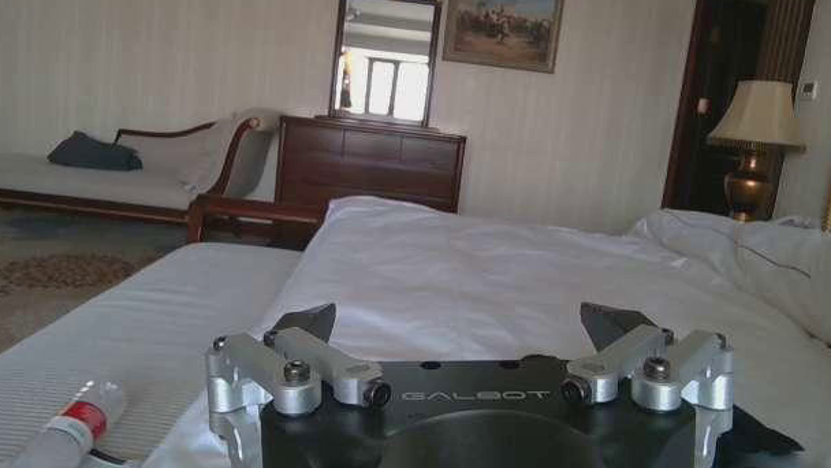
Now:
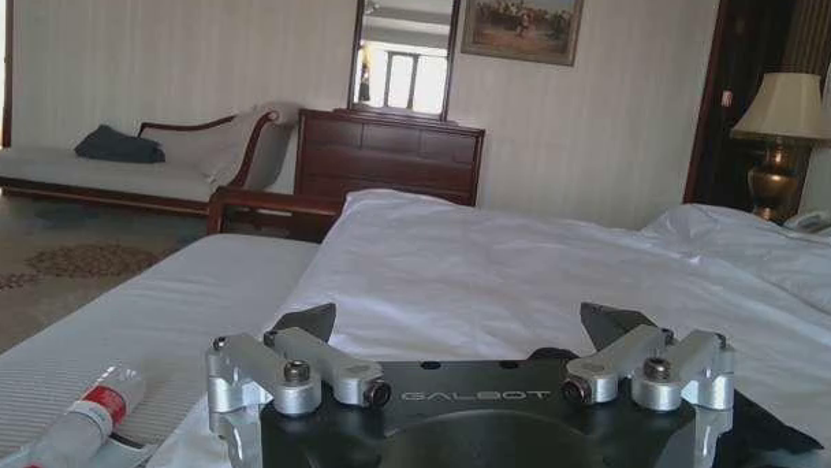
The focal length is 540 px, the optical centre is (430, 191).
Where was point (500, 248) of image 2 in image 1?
[485, 255]
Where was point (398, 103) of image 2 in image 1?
[379, 109]
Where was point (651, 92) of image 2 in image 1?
[629, 99]
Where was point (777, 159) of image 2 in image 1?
[751, 165]
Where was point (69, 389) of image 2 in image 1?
[46, 404]
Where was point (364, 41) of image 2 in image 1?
[345, 48]
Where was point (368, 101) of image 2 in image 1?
[349, 108]
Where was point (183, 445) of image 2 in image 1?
[169, 459]
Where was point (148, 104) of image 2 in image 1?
[124, 111]
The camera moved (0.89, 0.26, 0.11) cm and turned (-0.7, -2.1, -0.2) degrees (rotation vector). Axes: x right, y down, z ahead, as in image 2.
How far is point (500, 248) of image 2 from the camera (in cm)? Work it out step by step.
Same point in image 1: (485, 255)
Lens distortion: small
Without the rotation = (485, 255) rotated by (0.7, 2.1, 0.2) degrees = (505, 249)
Shift in x = 505 - 500 = 5 px, too small to triangulate
Estimated depth ≈ 128.7 cm
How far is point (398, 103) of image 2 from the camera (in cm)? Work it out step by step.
Same point in image 1: (379, 109)
Lens distortion: small
Without the rotation = (379, 109) rotated by (0.7, 2.1, 0.2) degrees = (399, 102)
Shift in x = 399 - 398 = 1 px, too small to triangulate
Estimated depth ≈ 371.4 cm
